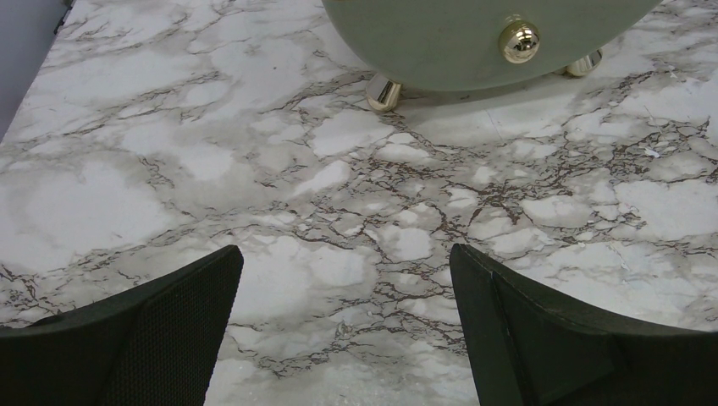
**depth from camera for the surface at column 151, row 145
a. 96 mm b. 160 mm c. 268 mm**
c.

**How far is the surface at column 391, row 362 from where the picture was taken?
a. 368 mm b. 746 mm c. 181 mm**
c.

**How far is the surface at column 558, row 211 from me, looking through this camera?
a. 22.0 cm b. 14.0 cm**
a.

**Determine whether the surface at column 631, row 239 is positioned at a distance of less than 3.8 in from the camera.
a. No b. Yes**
a.

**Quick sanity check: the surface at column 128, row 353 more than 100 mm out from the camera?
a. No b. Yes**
a.

